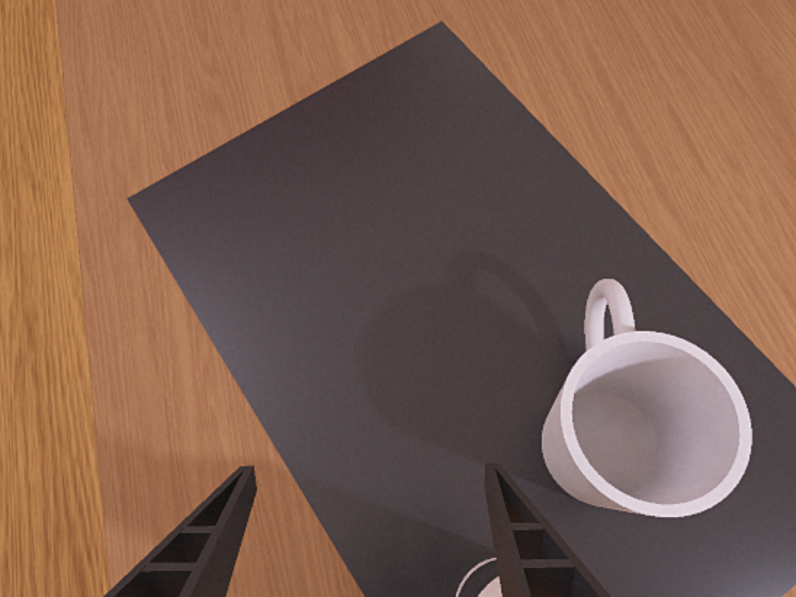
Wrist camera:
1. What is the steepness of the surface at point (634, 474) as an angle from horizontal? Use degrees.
0
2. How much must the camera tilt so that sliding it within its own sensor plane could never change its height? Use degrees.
23
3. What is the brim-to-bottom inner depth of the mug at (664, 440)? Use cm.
7.5
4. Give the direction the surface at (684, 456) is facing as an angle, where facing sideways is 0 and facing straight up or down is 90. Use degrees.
5
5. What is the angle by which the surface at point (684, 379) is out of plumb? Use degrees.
5
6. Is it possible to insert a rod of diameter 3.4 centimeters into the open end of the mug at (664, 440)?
yes
